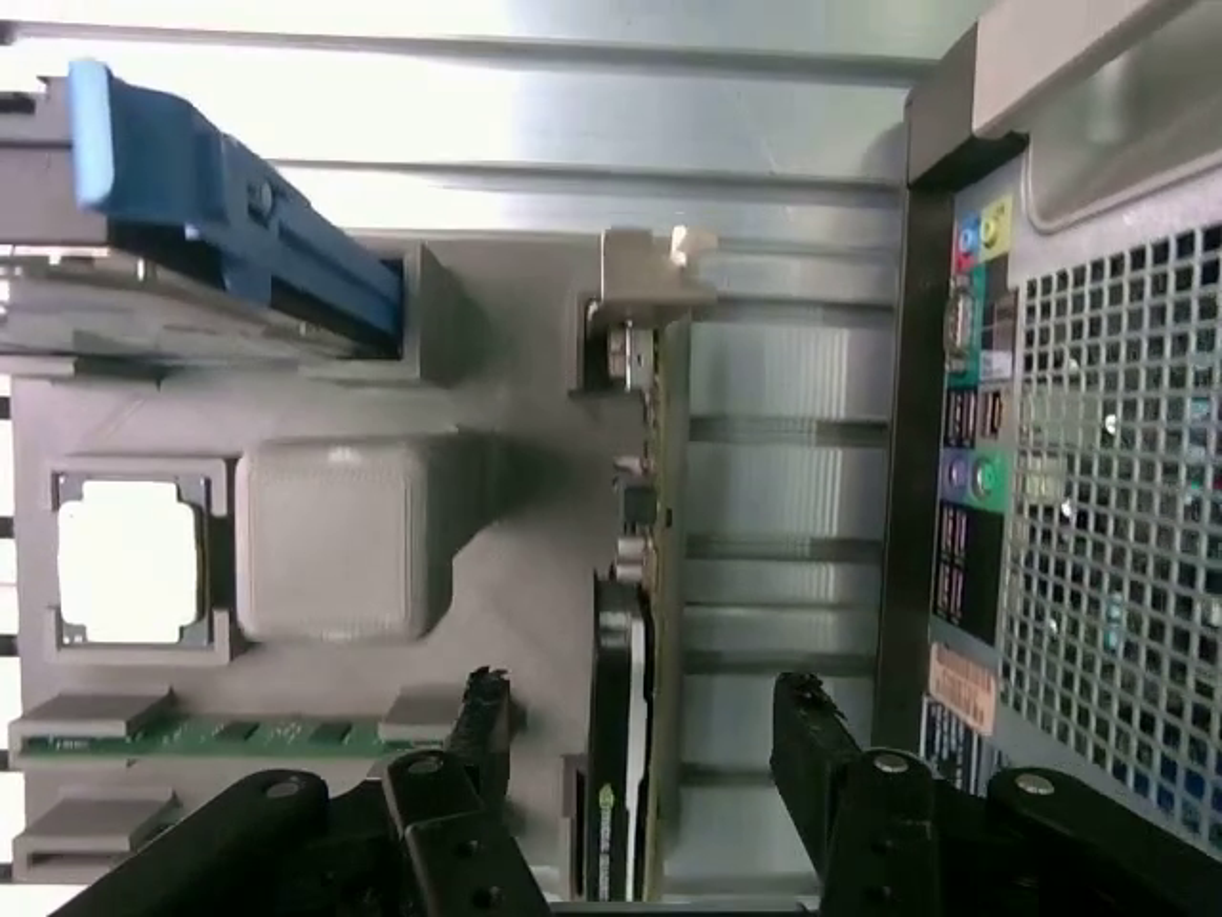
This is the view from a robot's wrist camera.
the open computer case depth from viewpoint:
160 millimeters
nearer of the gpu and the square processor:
the gpu
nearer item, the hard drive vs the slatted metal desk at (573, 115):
the hard drive
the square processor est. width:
42 millimeters
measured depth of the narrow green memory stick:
236 millimeters
